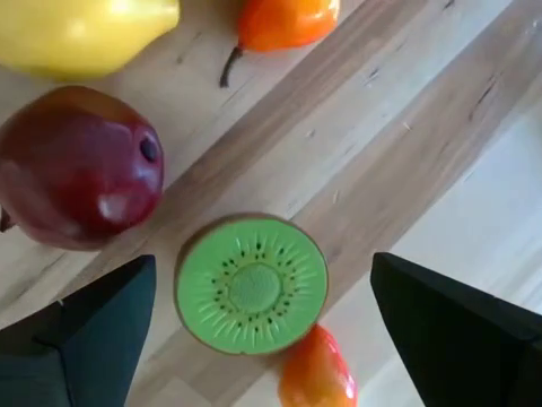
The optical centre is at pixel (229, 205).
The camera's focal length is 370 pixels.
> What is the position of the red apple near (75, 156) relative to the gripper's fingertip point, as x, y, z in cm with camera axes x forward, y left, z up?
(-1.9, 5.1, 3.0)
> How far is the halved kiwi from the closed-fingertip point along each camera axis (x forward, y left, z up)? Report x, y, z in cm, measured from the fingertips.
(0.7, 0.5, -0.1)
